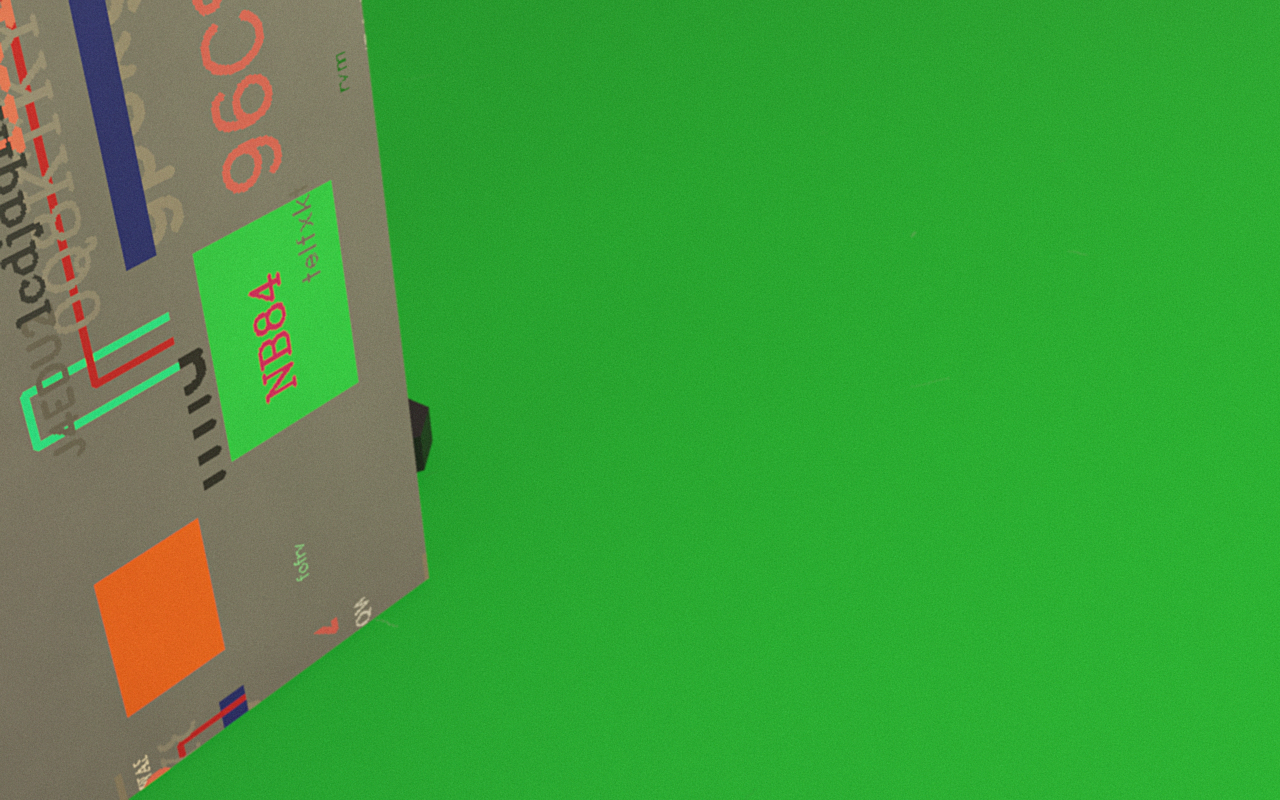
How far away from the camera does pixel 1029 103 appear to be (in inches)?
22.81

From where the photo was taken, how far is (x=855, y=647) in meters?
0.391

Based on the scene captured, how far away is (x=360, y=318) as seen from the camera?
36.2 centimetres

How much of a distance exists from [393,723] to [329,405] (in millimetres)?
65

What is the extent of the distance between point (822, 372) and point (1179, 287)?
0.101m

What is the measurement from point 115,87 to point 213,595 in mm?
105

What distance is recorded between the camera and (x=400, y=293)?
50.2 centimetres

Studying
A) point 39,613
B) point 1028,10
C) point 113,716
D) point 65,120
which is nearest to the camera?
point 65,120

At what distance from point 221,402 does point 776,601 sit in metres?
0.127

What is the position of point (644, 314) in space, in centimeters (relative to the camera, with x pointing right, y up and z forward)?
(0.1, 2.2, 49.1)

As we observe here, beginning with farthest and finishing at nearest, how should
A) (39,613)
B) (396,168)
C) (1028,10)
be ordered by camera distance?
(1028,10) → (396,168) → (39,613)

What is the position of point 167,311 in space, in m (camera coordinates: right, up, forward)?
(-0.080, 0.015, 0.323)

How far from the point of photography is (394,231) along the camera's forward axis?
0.528m

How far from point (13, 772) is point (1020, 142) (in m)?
0.345

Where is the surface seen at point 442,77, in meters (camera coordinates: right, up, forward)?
(-0.062, 0.101, 0.603)

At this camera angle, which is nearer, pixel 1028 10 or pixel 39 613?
pixel 39 613

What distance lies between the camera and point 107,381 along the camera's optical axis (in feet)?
1.045

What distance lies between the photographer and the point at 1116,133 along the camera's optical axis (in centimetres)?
56.3

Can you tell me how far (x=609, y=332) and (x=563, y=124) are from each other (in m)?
0.113

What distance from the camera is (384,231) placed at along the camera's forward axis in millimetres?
358

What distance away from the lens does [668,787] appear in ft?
1.185

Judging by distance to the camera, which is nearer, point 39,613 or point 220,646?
point 39,613

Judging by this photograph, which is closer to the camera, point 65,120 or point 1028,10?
point 65,120
